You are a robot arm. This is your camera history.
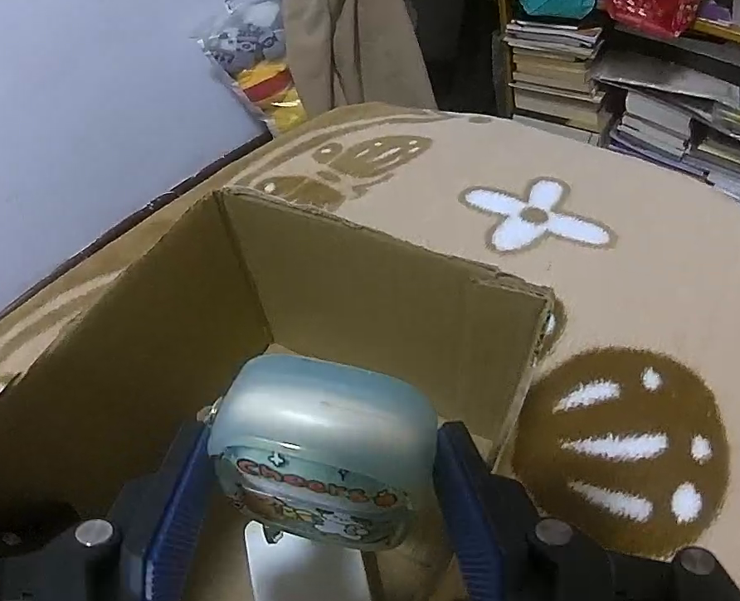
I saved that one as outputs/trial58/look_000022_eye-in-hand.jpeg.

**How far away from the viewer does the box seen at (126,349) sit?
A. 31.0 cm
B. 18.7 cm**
B

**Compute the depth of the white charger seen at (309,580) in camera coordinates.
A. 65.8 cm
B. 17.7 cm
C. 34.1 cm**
B

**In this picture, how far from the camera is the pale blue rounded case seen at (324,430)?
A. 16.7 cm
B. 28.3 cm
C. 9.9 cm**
C

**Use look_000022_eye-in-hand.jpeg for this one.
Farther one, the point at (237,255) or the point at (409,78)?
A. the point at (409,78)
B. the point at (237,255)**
A

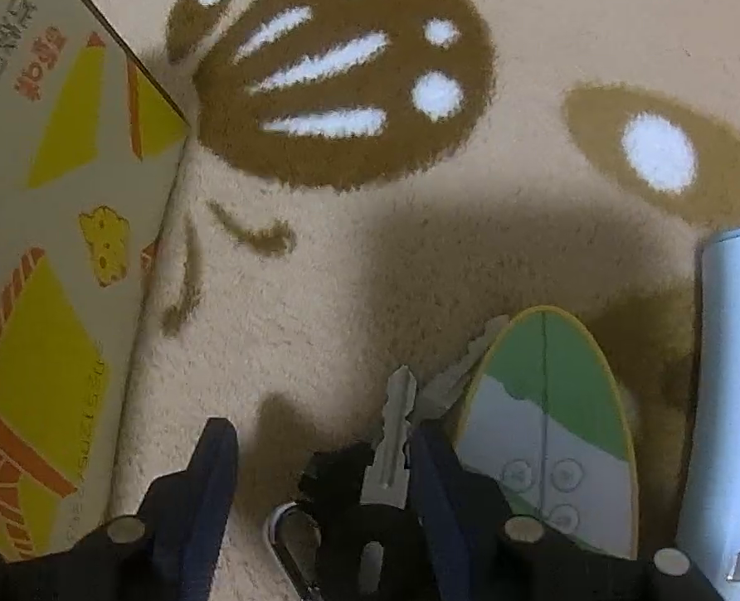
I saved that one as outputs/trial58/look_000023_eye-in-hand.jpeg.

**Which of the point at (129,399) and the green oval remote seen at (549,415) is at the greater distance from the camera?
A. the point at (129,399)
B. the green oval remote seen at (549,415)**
A

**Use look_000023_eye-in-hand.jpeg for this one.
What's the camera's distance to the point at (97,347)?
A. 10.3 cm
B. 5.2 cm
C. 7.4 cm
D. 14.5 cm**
D

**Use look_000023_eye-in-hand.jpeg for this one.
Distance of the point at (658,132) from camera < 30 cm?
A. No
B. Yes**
B

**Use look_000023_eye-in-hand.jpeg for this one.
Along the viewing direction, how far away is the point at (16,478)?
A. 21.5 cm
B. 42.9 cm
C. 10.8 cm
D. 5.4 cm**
C

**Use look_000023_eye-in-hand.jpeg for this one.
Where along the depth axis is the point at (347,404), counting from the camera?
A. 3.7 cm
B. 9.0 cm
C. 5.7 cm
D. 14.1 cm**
D

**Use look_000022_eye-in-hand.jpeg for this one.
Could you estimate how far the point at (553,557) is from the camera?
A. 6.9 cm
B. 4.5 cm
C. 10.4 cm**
A

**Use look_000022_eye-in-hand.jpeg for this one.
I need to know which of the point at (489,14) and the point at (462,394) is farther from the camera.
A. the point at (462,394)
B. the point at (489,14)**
B

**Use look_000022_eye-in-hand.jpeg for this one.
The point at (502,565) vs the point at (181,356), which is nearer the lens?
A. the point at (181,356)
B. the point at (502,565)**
B

